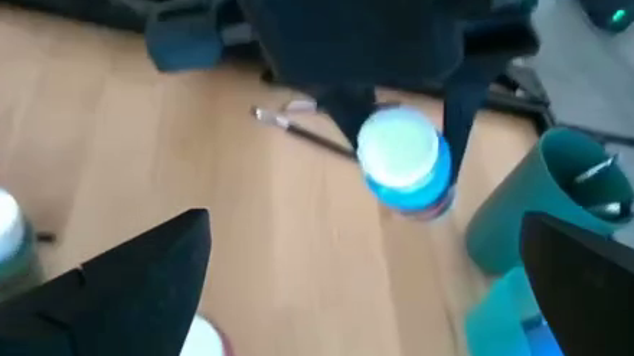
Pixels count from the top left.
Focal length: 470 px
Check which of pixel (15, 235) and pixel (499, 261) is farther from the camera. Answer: Pixel (499, 261)
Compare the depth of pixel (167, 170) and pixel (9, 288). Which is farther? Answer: Pixel (167, 170)
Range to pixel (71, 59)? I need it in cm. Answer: 38.7 cm
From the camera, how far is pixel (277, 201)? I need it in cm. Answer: 38.1 cm
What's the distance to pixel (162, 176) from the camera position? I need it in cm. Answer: 35.8 cm
